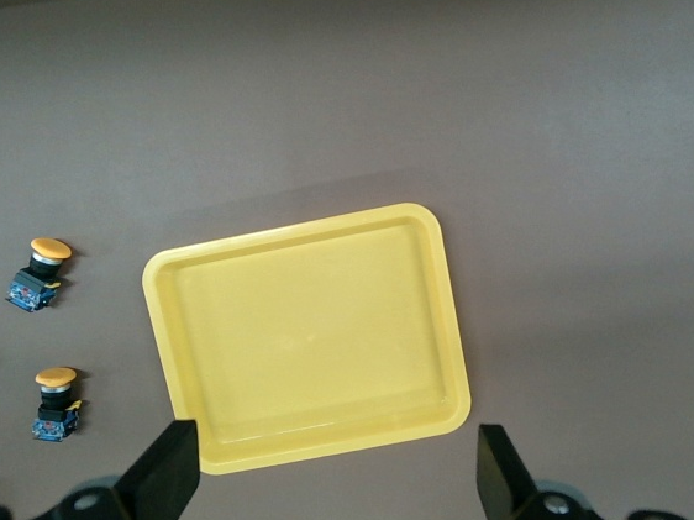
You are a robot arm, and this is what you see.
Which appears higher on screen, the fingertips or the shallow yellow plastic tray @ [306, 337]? the shallow yellow plastic tray @ [306, 337]
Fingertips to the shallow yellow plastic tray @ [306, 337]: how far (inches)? 15.9 inches
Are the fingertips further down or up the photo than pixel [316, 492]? up
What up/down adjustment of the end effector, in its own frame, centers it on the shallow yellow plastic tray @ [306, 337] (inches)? 3.0 inches down
